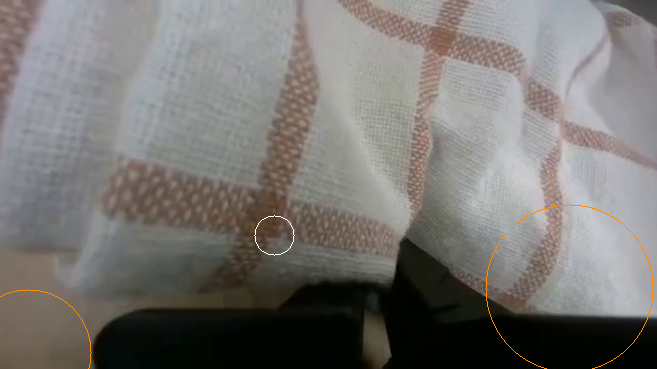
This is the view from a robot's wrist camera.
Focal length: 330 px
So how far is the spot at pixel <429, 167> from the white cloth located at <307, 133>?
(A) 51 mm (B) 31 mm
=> (A)
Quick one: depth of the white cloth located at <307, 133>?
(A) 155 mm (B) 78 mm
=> (B)
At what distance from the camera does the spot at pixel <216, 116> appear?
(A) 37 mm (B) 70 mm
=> (B)
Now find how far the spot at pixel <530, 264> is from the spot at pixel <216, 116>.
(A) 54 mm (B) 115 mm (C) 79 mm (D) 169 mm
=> (B)
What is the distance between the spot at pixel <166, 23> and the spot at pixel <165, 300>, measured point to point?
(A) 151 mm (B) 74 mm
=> (B)
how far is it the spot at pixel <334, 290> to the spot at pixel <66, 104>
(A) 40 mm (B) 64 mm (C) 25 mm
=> (B)
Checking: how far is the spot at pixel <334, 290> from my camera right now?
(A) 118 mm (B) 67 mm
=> (B)
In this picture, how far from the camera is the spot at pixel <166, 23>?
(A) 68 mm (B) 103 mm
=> (A)
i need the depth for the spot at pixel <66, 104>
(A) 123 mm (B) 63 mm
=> (B)
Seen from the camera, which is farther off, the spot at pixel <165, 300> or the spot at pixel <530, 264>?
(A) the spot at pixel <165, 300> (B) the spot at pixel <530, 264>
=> (B)
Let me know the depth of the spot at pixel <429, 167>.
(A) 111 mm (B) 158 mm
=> (A)
